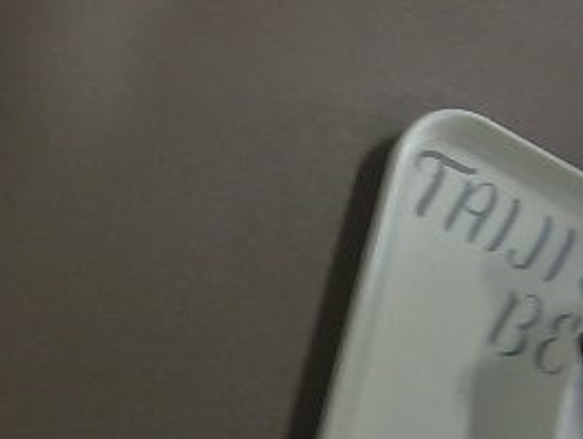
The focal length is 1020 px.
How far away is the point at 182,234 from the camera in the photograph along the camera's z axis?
1.117 feet

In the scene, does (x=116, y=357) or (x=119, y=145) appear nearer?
(x=116, y=357)

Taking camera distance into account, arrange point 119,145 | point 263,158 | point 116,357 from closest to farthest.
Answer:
point 116,357
point 119,145
point 263,158

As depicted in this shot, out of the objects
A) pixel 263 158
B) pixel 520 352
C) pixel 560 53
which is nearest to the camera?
pixel 263 158

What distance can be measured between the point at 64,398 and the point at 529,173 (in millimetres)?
212

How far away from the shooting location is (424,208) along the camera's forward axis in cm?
39.5

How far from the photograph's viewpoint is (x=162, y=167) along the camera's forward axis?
346mm

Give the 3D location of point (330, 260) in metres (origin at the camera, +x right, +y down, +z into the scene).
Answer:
(0.014, 0.015, 0.361)

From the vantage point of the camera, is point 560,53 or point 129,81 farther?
point 560,53

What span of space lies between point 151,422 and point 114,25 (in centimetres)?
13.7

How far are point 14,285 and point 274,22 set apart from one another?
145 millimetres

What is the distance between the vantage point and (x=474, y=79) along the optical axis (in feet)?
1.388

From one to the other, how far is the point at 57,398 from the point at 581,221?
22.9 centimetres

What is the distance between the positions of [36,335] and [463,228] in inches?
6.87

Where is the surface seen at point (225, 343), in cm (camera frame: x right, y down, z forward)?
(-2.2, 4.1, 33.7)

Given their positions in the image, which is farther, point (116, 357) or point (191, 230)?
point (191, 230)

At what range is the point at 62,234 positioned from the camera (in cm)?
32.2

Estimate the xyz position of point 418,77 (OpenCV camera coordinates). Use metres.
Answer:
(0.050, -0.057, 0.409)

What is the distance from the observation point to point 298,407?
34.0 cm

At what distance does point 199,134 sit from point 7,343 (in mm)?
101

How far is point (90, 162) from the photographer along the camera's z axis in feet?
1.094

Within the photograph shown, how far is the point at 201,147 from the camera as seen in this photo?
0.355 metres

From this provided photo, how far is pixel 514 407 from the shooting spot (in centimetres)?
38.9
